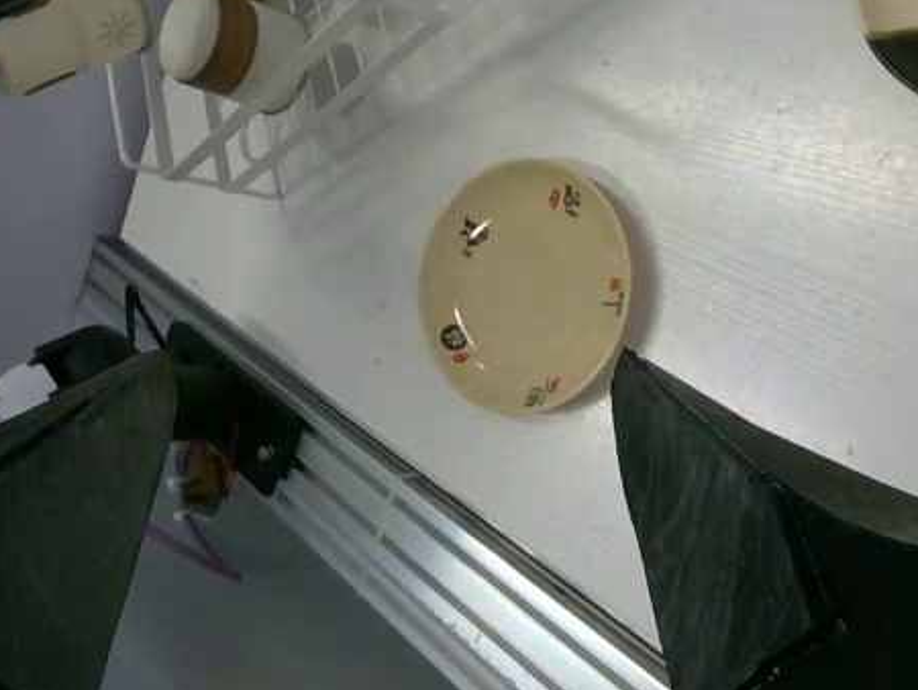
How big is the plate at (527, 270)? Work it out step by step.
True size: about 15.1 cm
Opposite edges: (525, 160), (525, 413)
Size in pixels = 413 - 160 = 253 px
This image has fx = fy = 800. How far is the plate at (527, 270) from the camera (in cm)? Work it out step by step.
Depth = focal length * true size / size in pixels = 800 * 15.1 / 253 = 47.7 cm
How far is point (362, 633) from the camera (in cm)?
55.0
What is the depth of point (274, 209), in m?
0.668
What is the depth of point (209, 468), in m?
0.665
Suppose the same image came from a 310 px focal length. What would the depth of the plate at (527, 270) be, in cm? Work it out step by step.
Depth = focal length * true size / size in pixels = 310 * 15.1 / 253 = 18.5 cm
